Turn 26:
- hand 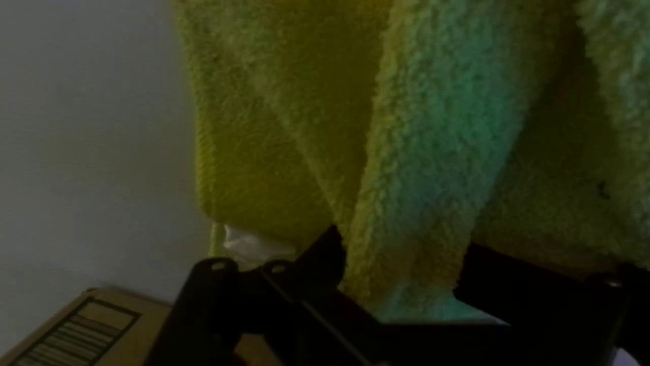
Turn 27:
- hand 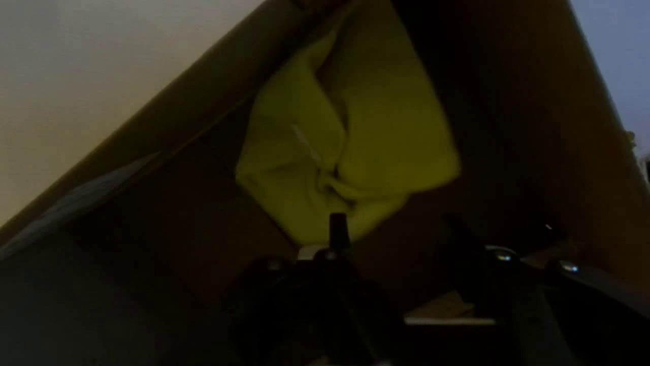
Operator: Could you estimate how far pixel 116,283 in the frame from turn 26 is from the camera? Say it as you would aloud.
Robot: Two hundred twenty-six millimetres
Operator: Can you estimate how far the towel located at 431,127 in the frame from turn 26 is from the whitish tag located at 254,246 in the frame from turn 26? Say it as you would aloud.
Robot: Ninety-seven millimetres
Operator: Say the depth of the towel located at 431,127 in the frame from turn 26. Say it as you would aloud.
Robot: One hundred seven millimetres
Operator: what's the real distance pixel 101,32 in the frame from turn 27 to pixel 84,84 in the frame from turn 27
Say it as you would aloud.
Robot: Sixty-five millimetres
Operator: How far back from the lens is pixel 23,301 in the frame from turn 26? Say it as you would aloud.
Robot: Two hundred seventy-five millimetres
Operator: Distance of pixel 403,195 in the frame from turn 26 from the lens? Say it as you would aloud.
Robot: One hundred fifteen millimetres
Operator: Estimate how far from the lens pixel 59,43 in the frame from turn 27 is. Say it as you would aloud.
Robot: Four hundred seventeen millimetres
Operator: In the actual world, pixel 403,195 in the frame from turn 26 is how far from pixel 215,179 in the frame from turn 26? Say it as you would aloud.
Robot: Eighty millimetres
